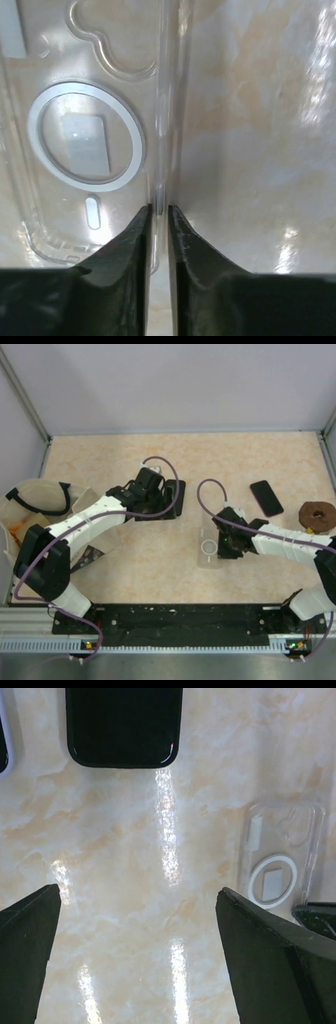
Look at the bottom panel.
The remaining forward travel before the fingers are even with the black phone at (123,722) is 11.1 centimeters.
